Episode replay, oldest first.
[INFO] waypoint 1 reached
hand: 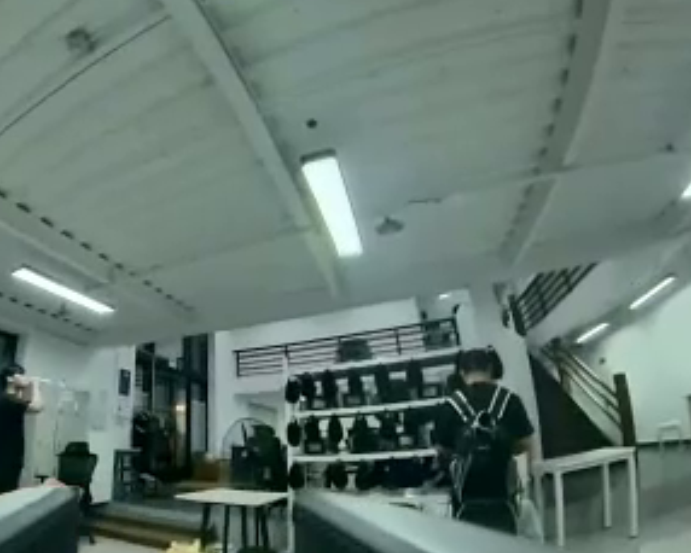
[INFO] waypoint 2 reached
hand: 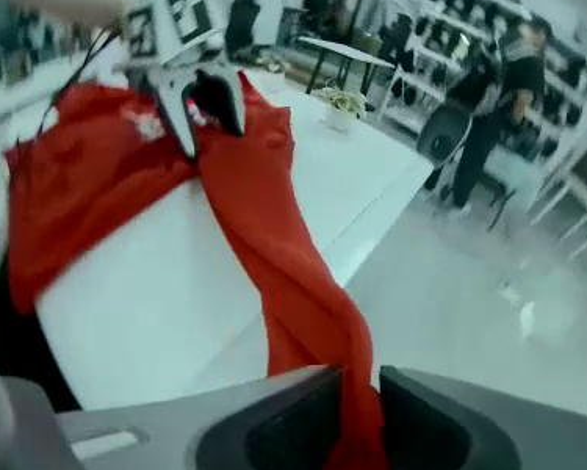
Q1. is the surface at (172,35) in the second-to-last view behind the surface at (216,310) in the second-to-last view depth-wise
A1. No

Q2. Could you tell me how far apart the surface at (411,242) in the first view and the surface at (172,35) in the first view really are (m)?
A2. Straight line: 2.8 metres.

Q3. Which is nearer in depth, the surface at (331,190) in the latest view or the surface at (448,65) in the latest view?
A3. The surface at (331,190) in the latest view.

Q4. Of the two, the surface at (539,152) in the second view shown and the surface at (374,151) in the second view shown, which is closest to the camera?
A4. That would be the surface at (374,151) in the second view shown.

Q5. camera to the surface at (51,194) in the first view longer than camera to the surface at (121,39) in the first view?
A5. Yes

